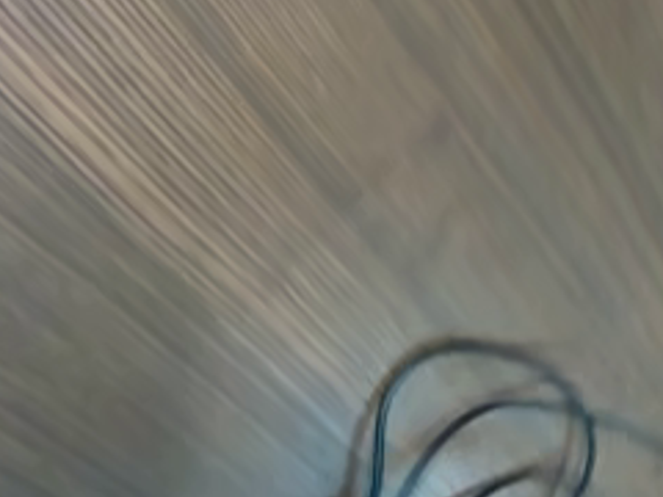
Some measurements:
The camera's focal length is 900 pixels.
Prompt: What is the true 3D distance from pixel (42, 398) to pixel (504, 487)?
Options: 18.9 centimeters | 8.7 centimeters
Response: 18.9 centimeters

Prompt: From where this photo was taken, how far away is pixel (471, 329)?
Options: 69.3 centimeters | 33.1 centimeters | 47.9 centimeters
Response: 33.1 centimeters

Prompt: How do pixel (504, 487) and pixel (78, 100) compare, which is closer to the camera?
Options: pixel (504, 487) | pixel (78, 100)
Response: pixel (78, 100)

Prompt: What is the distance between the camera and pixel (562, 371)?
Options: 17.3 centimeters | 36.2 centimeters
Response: 36.2 centimeters

